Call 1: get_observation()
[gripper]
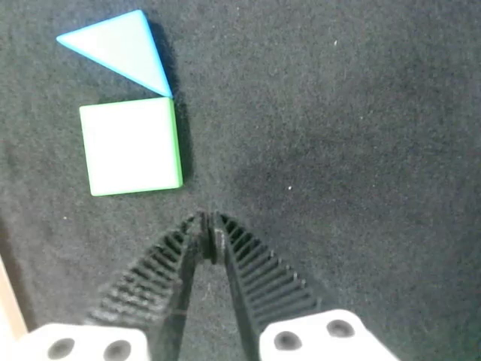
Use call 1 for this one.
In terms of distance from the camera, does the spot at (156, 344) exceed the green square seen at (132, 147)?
no
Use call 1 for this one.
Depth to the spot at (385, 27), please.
13.2 centimeters
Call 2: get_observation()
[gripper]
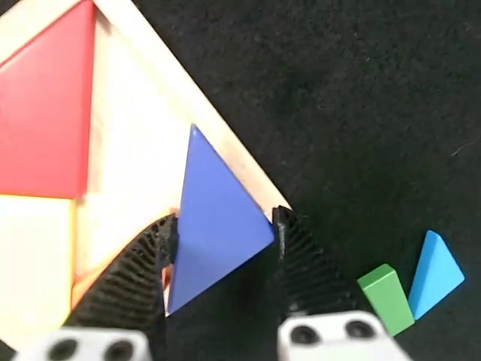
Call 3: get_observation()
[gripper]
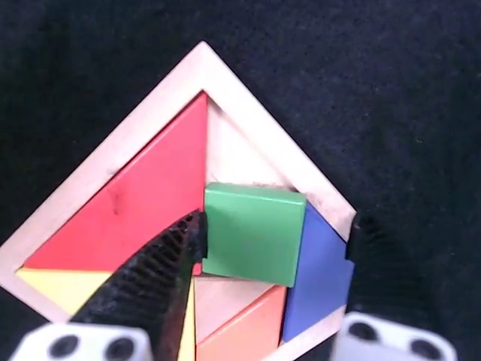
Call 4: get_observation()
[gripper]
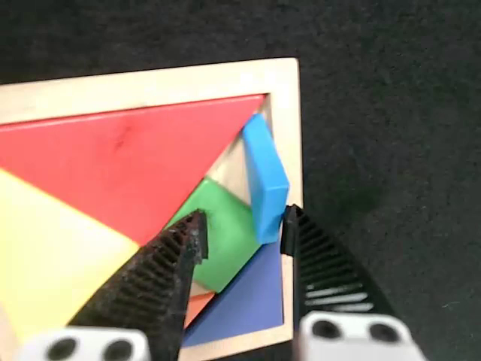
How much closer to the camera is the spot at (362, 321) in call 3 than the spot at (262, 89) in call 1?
5.8 centimeters
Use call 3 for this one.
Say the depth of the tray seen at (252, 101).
11.9 centimeters
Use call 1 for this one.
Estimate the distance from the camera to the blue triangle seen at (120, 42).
12.8 centimeters
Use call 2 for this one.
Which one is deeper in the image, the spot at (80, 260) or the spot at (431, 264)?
the spot at (431, 264)
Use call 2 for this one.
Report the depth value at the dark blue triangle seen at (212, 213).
12.9 centimeters
